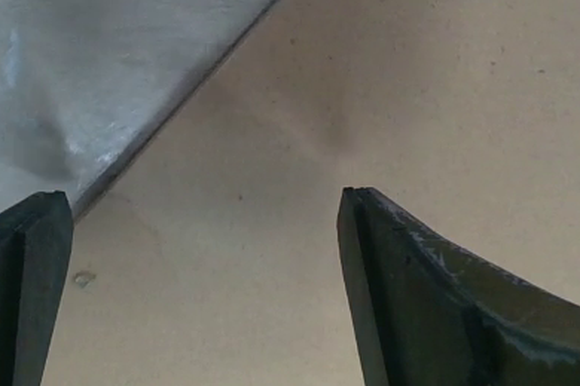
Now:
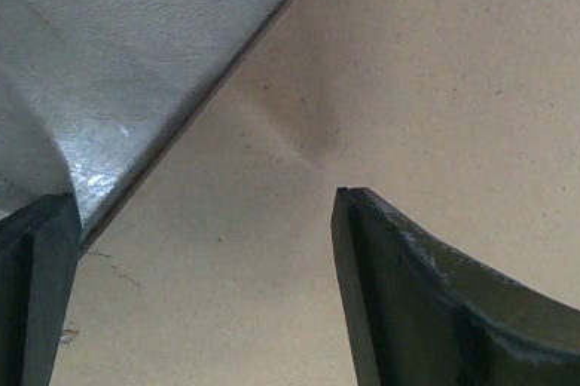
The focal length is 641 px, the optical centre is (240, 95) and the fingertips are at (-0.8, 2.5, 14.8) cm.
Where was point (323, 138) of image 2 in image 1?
[350, 101]
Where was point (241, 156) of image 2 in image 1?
[266, 112]
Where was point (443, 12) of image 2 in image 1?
out of view
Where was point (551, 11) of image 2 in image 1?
out of view
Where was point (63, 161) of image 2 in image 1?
[91, 103]
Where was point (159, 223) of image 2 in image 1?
[180, 174]
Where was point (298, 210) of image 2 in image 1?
[322, 173]
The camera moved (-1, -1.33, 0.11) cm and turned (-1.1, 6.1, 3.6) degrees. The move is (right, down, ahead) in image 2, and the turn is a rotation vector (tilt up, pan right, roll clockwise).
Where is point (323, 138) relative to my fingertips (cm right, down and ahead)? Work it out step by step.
Same point in image 1: (350, 101)
Lens distortion: small
Without the rotation = (350, 101) rotated by (1.1, -6.1, -3.6) degrees = (281, 84)
Disparity in y = 84 − 138 = -54 px
Pixels from centre = 84 − 95 = -11 px
Depth = (focal length × move down − pixels from centre × move ahead) ÷ disparity = (641 × (-1.33) − (-11) × 0.11) ÷ (-54) = (-852.53 − (-1.21)) ÷ (-54) = -851.32 ÷ (-54) = 15.8 cm
Right of the camera = (x − centre x) × depth ÷ focal length = (323 − 240) × 15.8 ÷ 641 = 2.0 cm
Down from the camera = (y − centre y) × depth ÷ focal length = (138 − 95) × 15.8 ÷ 641 = 1.1 cm
From the fingertips = (right, down, depth) − fingertips = (2.0, 1.1, 15.8) − (-0.8, 2.5, 14.8) = (2.8, -1.4, 1.0) cm
Would closing now pinch that exact spot? no
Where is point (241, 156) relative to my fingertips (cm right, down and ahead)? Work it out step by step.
Same point in image 1: (266, 112)
Lens distortion: small
Without the rotation = (266, 112) rotated by (1.1, -6.1, -3.6) degrees = (198, 100)
Disparity in y = 100 − 156 = -56 px
Pixels from centre = 100 − 95 = 5 px
Depth = (focal length × move down − pixels from centre × move ahead) ÷ disparity = (641 × (-1.33) − 5 × 0.11) ÷ (-56) = (-852.53 − 0.55) ÷ (-56) = -853.08 ÷ (-56) = 15.2 cm
Right of the camera = (x − centre x) × depth ÷ focal length = (241 − 240) × 15.2 ÷ 641 = 0.0 cm
Down from the camera = (y − centre y) × depth ÷ focal length = (156 − 95) × 15.2 ÷ 641 = 1.4 cm
From the fingertips = (right, down, depth) − fingertips = (0.0, 1.4, 15.2) − (-0.8, 2.5, 14.8) = (0.8, -1.1, 0.4) cm
Would closing now pinch that exact spot? maybe
